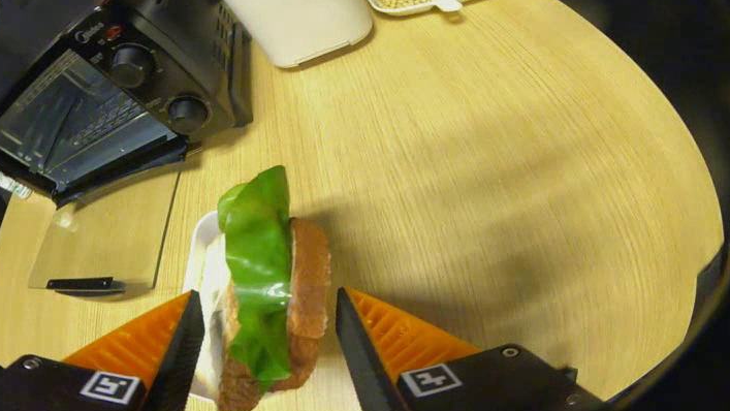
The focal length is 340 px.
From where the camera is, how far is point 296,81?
0.305 metres

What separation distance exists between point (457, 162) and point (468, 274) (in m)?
0.091

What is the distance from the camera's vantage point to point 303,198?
0.264 m

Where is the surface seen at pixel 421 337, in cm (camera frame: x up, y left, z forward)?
(-5.4, -2.4, 11.4)

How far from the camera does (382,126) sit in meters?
0.268

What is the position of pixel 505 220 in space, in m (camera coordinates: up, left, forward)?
(-0.014, -0.096, 0.215)

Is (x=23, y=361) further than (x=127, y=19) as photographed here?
No

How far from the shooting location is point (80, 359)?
6.7 centimetres

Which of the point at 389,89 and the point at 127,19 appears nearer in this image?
the point at 127,19

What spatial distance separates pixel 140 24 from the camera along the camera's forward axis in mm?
167

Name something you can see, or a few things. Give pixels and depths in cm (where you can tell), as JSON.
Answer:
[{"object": "oven", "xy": [126, 84], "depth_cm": 19.2}, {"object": "sandwich", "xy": [271, 290]}, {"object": "table", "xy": [468, 165], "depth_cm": 23.9}]

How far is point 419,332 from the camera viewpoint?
11.8cm

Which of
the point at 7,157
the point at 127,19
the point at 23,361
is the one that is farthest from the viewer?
the point at 7,157

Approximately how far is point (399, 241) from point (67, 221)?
43.6 centimetres

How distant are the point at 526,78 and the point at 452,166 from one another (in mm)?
114

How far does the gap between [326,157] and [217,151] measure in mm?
117

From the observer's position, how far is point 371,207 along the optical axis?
0.248 meters

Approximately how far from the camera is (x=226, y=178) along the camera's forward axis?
29.0cm
